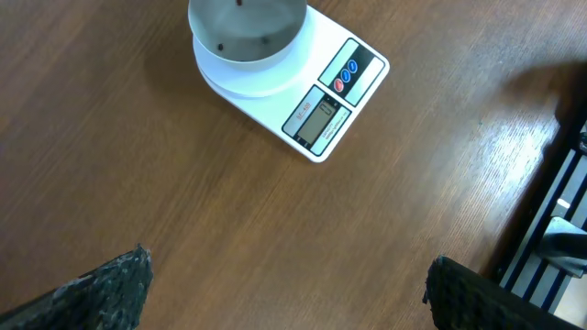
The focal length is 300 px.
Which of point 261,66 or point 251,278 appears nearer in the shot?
point 261,66

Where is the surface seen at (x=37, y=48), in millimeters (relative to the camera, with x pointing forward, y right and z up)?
(394, -343, 157)

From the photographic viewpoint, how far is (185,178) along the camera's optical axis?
1.181 feet

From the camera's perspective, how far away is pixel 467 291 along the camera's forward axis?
0.08 meters

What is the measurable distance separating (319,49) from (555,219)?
324 millimetres

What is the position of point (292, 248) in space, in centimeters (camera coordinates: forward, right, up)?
(34.3, -0.2, -9.6)

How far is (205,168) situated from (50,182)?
0.20m

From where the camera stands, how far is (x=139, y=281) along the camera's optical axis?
89 millimetres

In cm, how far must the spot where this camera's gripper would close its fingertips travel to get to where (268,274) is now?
26.2

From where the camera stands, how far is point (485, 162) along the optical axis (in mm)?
352

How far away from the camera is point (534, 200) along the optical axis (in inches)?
13.42

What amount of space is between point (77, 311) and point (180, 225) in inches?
11.93

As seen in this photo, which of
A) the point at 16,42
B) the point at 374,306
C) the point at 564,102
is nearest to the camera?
the point at 374,306

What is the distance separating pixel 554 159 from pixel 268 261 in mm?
359

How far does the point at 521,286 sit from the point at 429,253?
9.5 centimetres

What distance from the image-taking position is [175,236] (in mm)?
349

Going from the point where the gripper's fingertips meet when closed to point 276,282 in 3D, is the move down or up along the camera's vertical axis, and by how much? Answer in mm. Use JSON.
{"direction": "down", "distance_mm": 100}

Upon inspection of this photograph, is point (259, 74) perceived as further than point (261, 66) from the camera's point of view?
Yes

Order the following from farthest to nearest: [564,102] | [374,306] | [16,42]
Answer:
[16,42]
[564,102]
[374,306]

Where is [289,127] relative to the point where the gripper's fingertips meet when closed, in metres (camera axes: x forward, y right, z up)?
(0.248, -0.005, 0.077)

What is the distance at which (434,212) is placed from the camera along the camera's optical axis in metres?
0.34

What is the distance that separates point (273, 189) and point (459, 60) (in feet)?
0.93

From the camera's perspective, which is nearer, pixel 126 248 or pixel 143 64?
pixel 126 248

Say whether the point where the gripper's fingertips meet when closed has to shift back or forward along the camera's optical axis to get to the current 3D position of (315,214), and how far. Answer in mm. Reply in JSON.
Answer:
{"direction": "forward", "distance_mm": 253}

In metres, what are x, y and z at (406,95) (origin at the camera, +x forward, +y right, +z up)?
(0.367, 0.139, 0.086)

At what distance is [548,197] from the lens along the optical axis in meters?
0.33

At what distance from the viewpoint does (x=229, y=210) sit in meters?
0.35
